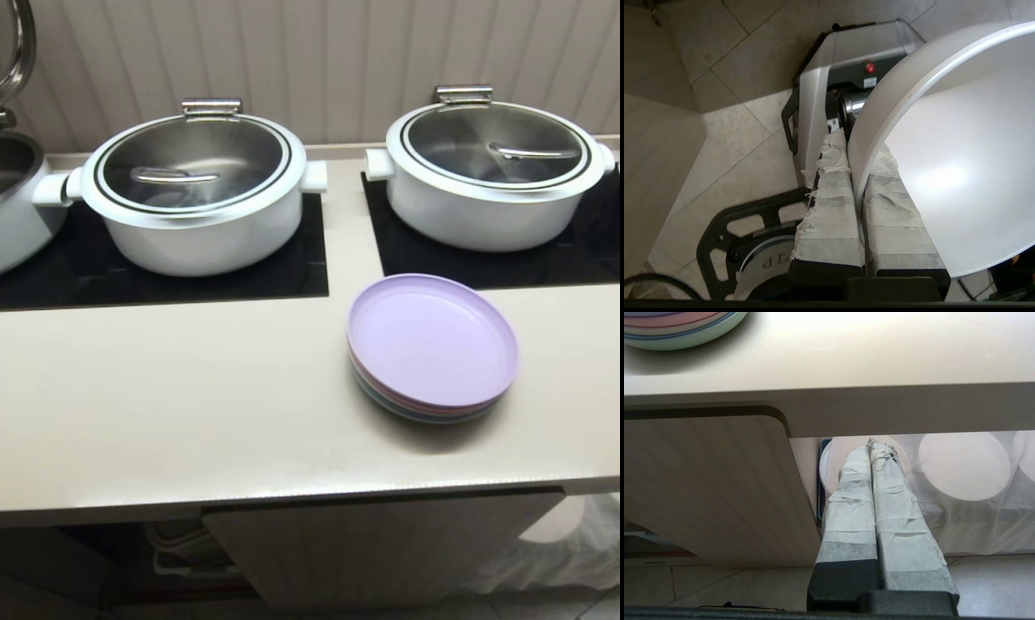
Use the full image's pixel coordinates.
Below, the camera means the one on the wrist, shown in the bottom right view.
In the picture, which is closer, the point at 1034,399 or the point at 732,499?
the point at 1034,399

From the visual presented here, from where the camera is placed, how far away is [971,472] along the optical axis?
2.261ft

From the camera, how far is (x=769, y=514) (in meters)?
0.609

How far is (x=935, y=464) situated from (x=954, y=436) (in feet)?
0.359

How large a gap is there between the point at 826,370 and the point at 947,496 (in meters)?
0.503

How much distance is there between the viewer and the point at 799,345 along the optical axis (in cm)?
33.9

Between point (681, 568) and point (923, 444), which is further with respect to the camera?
point (681, 568)

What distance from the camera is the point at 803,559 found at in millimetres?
956

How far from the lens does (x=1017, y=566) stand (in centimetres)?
99.9

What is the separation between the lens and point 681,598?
3.480ft

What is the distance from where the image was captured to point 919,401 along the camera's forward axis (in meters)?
0.318

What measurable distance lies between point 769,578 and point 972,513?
0.781 m

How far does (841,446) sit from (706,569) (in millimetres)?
781

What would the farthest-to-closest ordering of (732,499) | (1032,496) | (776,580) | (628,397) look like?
(776,580)
(1032,496)
(732,499)
(628,397)

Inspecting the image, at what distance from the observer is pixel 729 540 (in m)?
0.770

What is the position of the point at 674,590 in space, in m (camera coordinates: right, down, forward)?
(-0.594, 0.479, 1.080)

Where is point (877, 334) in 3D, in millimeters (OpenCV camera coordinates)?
(61, -166, 342)
